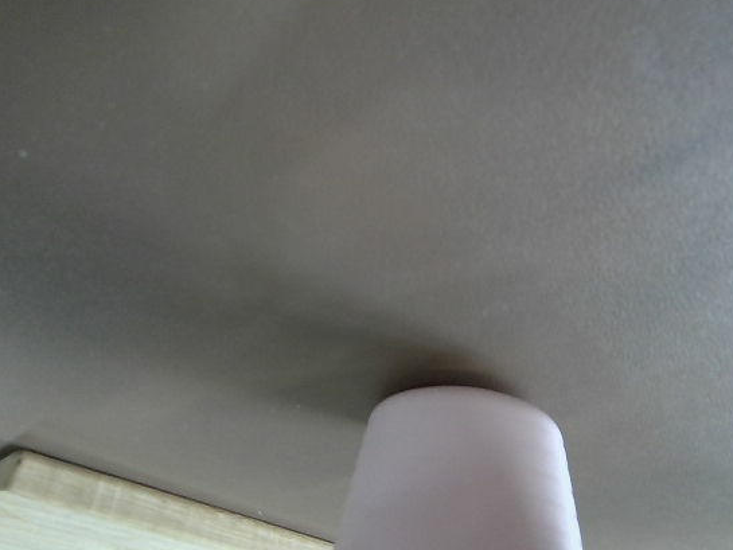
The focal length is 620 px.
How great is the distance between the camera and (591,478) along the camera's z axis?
9.37 inches

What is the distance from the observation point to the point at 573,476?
9.36 inches

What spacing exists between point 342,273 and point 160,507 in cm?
17.8

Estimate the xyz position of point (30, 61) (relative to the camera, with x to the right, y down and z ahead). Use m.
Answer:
(-0.057, -0.036, 0.102)

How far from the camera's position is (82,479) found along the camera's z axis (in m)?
0.247

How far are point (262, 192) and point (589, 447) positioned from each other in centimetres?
15.3

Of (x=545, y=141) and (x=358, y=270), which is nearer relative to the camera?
(x=545, y=141)

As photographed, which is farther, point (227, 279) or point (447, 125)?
point (227, 279)

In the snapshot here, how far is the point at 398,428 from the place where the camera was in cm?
16.7

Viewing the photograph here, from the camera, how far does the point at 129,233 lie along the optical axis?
0.136 meters

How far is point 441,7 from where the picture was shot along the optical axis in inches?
3.68

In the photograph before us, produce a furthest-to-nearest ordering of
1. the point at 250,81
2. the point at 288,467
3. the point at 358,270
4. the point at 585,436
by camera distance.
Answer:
the point at 288,467, the point at 585,436, the point at 358,270, the point at 250,81

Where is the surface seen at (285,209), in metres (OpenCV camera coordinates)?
(-0.017, -0.014, 0.128)

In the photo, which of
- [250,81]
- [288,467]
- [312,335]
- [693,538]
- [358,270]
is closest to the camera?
[250,81]

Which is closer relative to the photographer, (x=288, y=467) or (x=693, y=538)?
(x=288, y=467)

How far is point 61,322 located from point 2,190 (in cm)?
5.0

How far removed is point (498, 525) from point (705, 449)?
0.367 feet

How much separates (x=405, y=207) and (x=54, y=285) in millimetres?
91

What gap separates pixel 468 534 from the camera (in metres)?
0.139

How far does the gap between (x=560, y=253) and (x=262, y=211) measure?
0.065 m

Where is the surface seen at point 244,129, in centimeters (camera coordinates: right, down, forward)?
(-2.2, -2.7, 11.2)

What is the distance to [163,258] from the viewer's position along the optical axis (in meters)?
0.143

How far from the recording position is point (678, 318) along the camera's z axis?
0.507 ft
